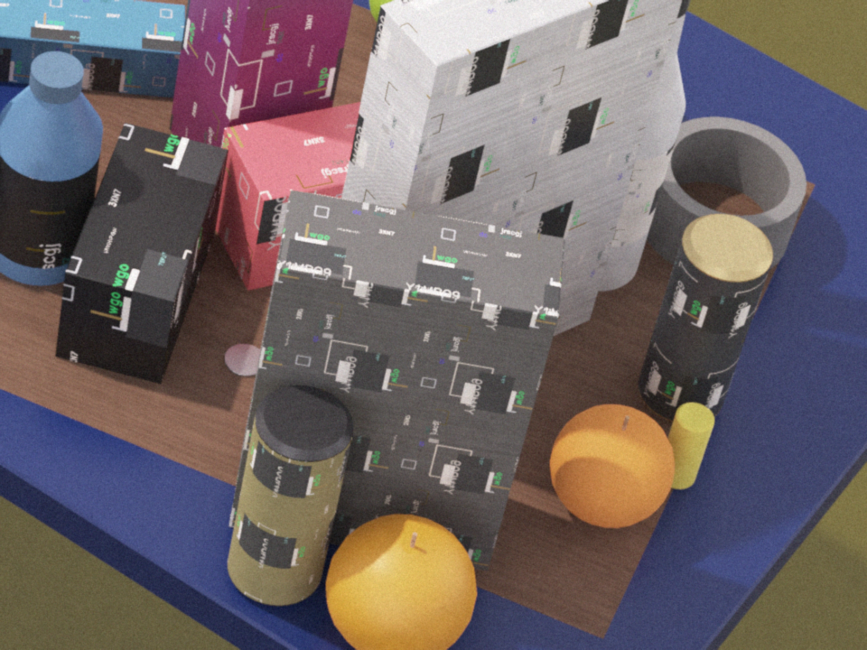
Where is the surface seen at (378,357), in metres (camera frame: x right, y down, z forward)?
(-0.029, 0.017, 1.822)

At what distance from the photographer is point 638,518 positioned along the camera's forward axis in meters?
1.955

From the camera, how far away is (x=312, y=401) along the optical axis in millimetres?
1831

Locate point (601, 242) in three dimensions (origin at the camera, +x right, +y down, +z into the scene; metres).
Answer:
(0.100, -0.049, 2.032)

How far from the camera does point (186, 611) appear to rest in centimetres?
192.3

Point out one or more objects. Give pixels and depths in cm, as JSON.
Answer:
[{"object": "can", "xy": [704, 314], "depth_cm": 197.1}, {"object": "coin", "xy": [242, 359], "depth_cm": 202.1}]

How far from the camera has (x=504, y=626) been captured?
192.0 centimetres

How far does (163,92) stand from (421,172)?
349 millimetres

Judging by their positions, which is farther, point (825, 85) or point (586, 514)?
point (825, 85)

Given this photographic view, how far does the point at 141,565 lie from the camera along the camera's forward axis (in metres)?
1.922

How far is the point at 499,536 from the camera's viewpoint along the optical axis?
77.32 inches

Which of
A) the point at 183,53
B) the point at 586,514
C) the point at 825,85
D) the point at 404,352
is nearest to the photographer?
the point at 404,352

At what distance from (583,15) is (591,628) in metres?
0.348

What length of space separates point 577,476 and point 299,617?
17.9 cm

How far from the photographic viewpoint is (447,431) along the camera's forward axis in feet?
6.104

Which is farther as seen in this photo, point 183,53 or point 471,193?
point 183,53

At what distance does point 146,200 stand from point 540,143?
24.4cm

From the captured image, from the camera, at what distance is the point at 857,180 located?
7.266ft
